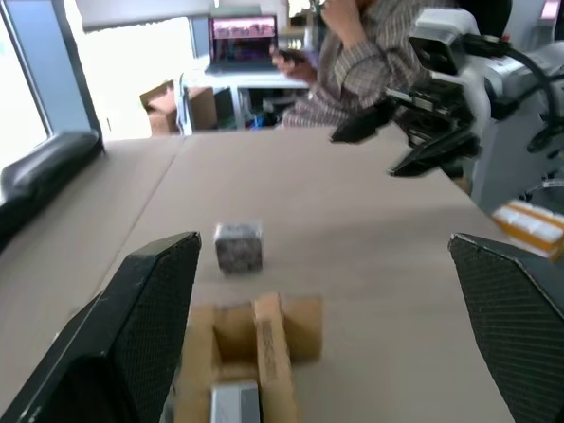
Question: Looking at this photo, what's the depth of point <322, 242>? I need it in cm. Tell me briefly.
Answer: 36.2 centimetres, roughly.

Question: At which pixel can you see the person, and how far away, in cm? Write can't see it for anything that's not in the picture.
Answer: <382, 54>, 86.4 centimetres

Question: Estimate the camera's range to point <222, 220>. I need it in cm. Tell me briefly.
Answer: Maybe 40.9 centimetres.

